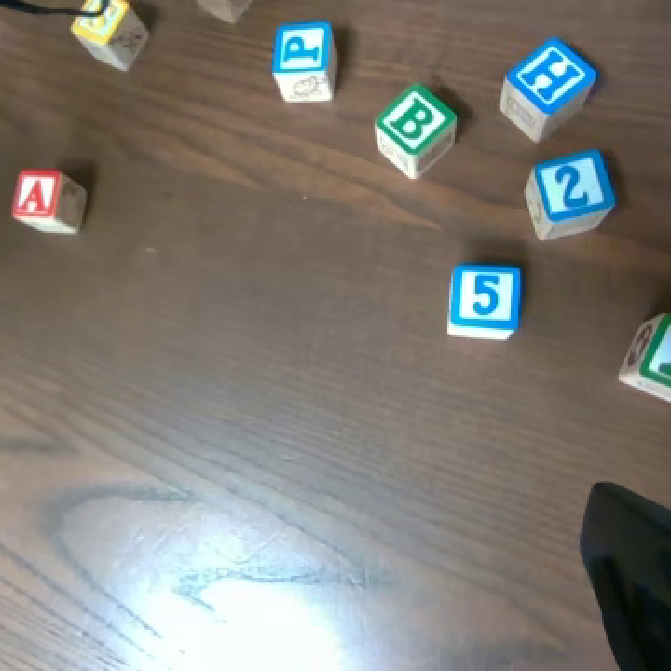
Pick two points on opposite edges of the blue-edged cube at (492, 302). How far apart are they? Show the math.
Actual size ≈ 3.0 cm
Edge pixels: (449, 299), (518, 304)
Size in pixels = √((518 − 449)² + (304 − 299)²) = 69 px
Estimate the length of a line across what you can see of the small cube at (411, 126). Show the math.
Actual size ≈ 3.6 cm
Edge pixels: (390, 105), (440, 155)
Size in pixels = √((440 − 390)² + (155 − 105)²) = 71 px
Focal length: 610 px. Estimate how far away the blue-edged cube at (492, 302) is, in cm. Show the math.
Depth = focal length × actual size / size in pixels = 610 × 3.0 / 69 = 26.5 cm
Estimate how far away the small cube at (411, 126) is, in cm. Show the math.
Depth = focal length × actual size / size in pixels = 610 × 3.6 / 71 = 30.9 cm
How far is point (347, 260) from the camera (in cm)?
33.0
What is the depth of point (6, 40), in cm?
42.2
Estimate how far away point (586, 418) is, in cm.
28.7
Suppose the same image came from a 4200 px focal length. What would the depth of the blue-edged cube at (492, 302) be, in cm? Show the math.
Depth = focal length × actual size / size in pixels = 4200 × 3.0 / 69 = 182.6 cm
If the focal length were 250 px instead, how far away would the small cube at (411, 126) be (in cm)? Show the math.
Depth = focal length × actual size / size in pixels = 250 × 3.6 / 71 = 12.7 cm
